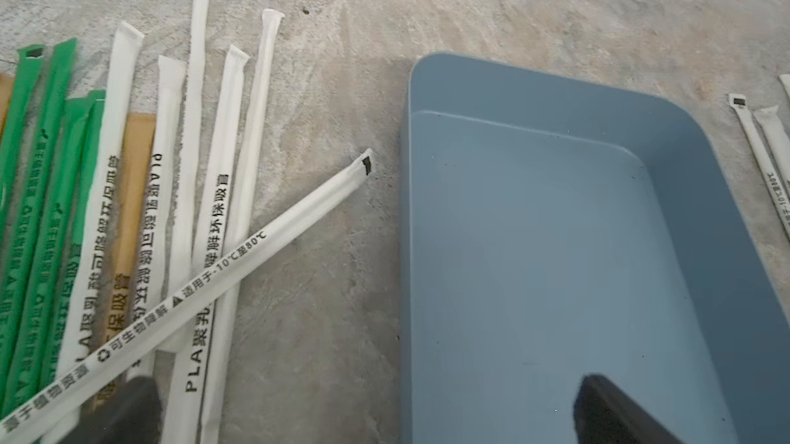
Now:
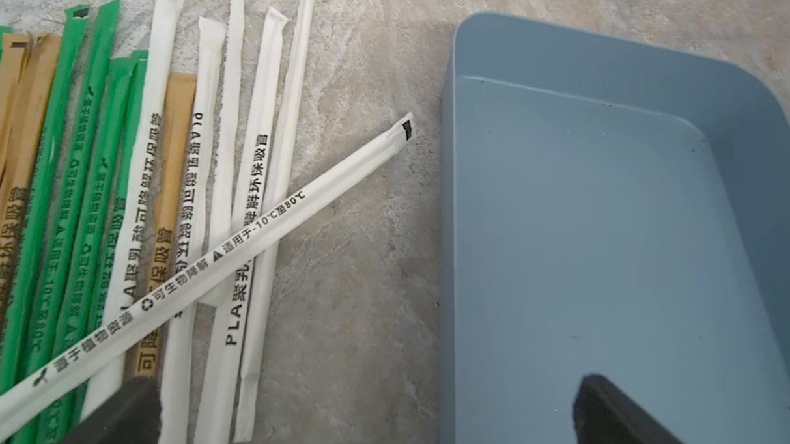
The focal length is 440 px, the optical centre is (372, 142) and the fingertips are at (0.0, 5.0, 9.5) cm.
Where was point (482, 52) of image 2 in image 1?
[437, 90]
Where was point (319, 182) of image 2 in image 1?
[281, 220]
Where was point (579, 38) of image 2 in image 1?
[528, 76]
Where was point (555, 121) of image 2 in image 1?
[507, 153]
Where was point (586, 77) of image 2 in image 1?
[535, 111]
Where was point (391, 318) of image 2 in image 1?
[352, 354]
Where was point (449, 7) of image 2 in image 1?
[406, 43]
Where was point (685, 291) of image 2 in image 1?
[627, 311]
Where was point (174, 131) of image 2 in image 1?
[133, 173]
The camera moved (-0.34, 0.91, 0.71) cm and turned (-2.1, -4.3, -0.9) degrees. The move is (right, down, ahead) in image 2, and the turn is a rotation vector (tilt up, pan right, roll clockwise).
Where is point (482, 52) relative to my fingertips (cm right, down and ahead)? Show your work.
Match in image 1: (437, 90)
Lens distortion: small, but non-square pixels can throw off triangulation
Depth ≈ 24.0 cm
Right of the camera ≈ 6.0 cm
Down from the camera ≈ -4.6 cm
From the fingertips = (right, down, depth) - fingertips = (6.0, -4.6, 24.0) - (0.0, 5.0, 9.5) = (6.0, -9.6, 14.5) cm
Is that point where the fingertips would close? no
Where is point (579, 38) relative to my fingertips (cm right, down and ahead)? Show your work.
Match in image 1: (528, 76)
Lens distortion: small, but non-square pixels can throw off triangulation
Depth ≈ 23.7 cm
Right of the camera ≈ 11.2 cm
Down from the camera ≈ -5.2 cm
From the fingertips = (right, down, depth) - fingertips = (11.2, -5.2, 23.7) - (0.0, 5.0, 9.5) = (11.2, -10.2, 14.2) cm
Is that point where the fingertips would close? no
